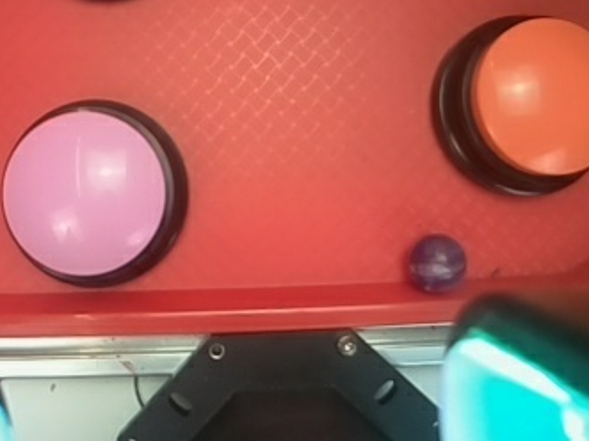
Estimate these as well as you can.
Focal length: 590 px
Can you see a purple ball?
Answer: Yes
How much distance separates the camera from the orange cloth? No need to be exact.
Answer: No orange cloth in view, so I can't say.
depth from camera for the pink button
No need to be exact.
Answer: About 22 cm
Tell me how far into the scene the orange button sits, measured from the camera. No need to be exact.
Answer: About 25 cm
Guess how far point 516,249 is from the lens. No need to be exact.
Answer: About 29 cm
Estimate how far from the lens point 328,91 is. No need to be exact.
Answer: About 28 cm
